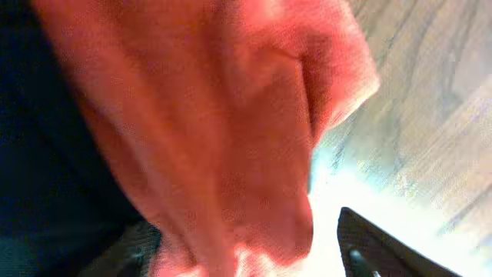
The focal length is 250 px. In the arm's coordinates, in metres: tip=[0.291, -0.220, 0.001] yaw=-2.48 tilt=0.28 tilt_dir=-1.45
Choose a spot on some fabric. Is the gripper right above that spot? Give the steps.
Fabric: pixel (216, 81)
Where the gripper would land: (241, 221)
Offset right in the picture ≈ -0.009 m
Offset up in the picture ≈ 0.055 m
Picture right, in the arm's axes = (cos(yaw), sin(yaw)) = (cos(-2.48), sin(-2.48)) = (-0.789, -0.614)
Picture up, in the arm's axes = (-sin(yaw), cos(yaw)) = (0.614, -0.789)
Move = offset right × picture right + offset up × picture up = -0.009 × (-0.789, -0.614) + 0.055 × (0.614, -0.789) = (0.041, -0.038) m
Goal = tip + move = (0.291, -0.220) + (0.041, -0.038) = (0.332, -0.258) m
Distance to move = √(0.041² + (-0.038)²) = 0.056 m
Lined up (within 0.02 m)? 0.056 ≥ 0.02, so no
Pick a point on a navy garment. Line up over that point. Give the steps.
Navy garment: pixel (67, 211)
Where the gripper would land: (241, 221)
Offset right in the picture ≈ -0.066 m
Offset up in the picture ≈ 0.006 m
Picture right, in the arm's axes = (cos(yaw), sin(yaw)) = (cos(-2.48), sin(-2.48)) = (-0.789, -0.614)
Picture up, in the arm's axes = (-sin(yaw), cos(yaw)) = (0.614, -0.789)
Move = offset right × picture right + offset up × picture up = -0.066 × (-0.789, -0.614) + 0.006 × (0.614, -0.789) = (0.056, 0.036) m
Goal = tip + move = (0.291, -0.220) + (0.056, 0.036) = (0.347, -0.184) m
Distance to move = √(0.056² + 0.036²) = 0.067 m
Lined up to begin with (within 0.02 m)? 0.067 ≥ 0.02, so no
